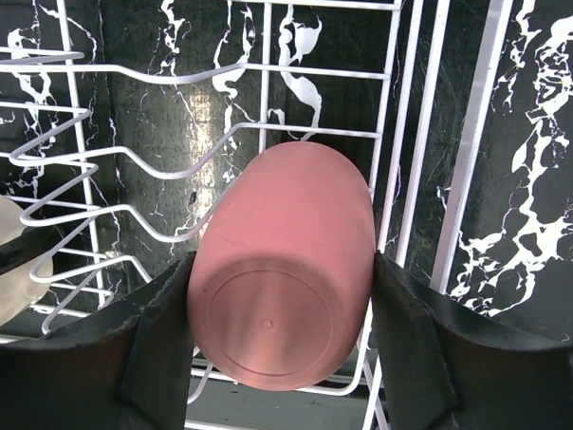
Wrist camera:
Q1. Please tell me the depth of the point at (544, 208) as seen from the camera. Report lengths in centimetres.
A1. 21

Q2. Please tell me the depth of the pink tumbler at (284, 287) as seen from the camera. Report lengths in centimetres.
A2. 11

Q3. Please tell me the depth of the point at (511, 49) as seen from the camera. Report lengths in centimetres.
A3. 19

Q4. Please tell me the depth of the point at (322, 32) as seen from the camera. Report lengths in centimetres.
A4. 20

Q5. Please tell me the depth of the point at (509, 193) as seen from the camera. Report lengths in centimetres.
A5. 21

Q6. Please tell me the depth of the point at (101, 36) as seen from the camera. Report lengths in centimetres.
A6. 22

